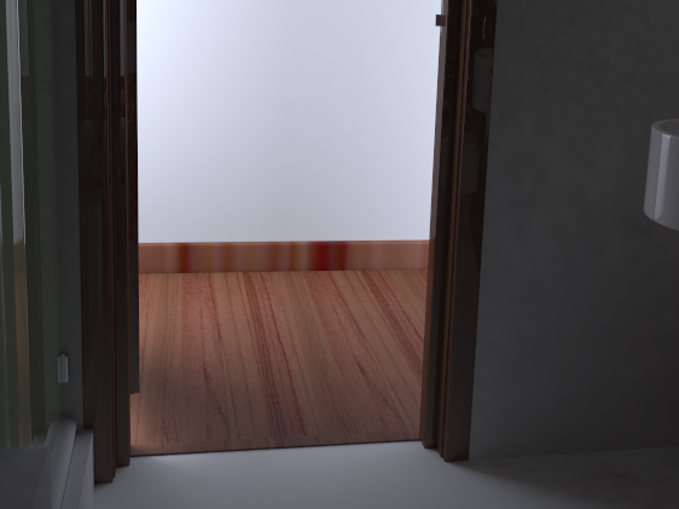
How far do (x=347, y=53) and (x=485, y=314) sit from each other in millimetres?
1648

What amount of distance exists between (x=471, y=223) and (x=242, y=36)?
1664 millimetres

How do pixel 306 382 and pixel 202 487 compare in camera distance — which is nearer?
pixel 202 487

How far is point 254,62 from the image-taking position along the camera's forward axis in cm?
380

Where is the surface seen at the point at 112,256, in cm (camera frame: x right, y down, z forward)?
(-48, 0, 236)

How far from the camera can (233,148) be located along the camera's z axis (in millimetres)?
3873

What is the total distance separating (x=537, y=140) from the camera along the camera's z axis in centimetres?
237

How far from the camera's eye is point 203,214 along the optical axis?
3.92m

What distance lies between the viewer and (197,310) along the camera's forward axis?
3.56 m

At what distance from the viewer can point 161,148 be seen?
3837mm

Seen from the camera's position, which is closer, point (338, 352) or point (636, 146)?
point (636, 146)

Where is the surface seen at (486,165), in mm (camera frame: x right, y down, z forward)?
(327, -199, 2364)

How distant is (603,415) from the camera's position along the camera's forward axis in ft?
8.47

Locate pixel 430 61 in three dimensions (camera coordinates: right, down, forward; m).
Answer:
(0.33, -0.71, 3.88)

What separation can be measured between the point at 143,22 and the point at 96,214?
161cm

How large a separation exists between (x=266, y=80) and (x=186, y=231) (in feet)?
2.02

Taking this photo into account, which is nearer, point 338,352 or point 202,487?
point 202,487

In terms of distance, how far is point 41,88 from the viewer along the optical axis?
1.96m

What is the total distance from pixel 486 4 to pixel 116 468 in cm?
132

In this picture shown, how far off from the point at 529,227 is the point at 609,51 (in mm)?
437

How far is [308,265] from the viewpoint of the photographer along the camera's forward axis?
401 cm

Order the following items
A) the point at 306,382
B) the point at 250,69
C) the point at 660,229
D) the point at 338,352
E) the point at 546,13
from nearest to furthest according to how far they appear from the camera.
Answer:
the point at 546,13 < the point at 660,229 < the point at 306,382 < the point at 338,352 < the point at 250,69

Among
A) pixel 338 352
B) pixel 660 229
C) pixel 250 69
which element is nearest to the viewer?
pixel 660 229
